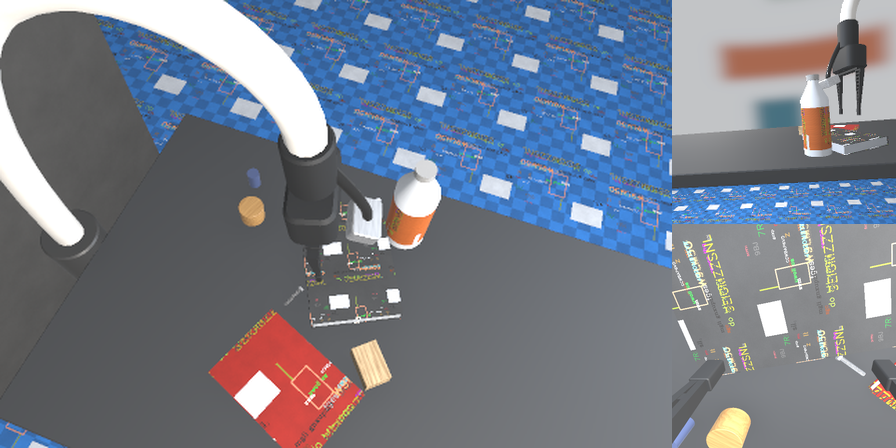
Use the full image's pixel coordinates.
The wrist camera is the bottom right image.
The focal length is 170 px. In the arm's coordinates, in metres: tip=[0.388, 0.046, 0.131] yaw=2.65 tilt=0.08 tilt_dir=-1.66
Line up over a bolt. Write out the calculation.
Bolt: at (850, 365)
Going straight down, the gripper lands at: (799, 336)
Error right in the picture ≈ 0.053 m
Error up in the picture ≈ -0.037 m
Picture right, in the arm's axes = (cos(yaw), sin(yaw)) = (cos(2.65), sin(2.65)) = (-0.882, 0.472)
Picture up, in the arm's axes = (-sin(yaw), cos(yaw)) = (-0.472, -0.882)
Move = error right * picture right + error up * picture up = 0.053 * (-0.882, 0.472) + (-0.037) * (-0.472, -0.882) = (-0.029, 0.058) m
Goal = tip + move = (0.388, 0.046) + (-0.029, 0.058) = (0.359, 0.104) m
Distance to move = sqrt((-0.029)^2 + 0.058^2) = 0.065 m
Already lined up (within 0.02 m)? 0.065 >= 0.02, so no
